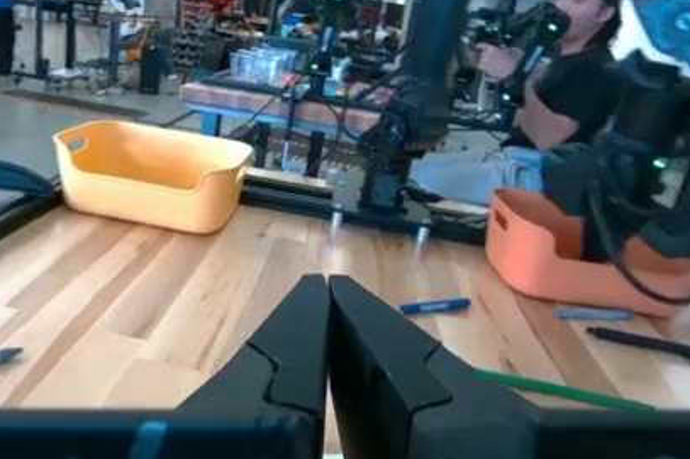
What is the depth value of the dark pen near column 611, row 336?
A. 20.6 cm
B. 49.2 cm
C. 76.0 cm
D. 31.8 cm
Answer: B
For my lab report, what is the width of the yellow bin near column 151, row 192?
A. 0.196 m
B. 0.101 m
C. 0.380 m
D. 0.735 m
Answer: A
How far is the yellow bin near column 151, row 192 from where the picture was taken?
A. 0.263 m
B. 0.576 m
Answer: B
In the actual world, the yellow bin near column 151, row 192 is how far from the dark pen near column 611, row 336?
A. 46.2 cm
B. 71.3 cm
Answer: A
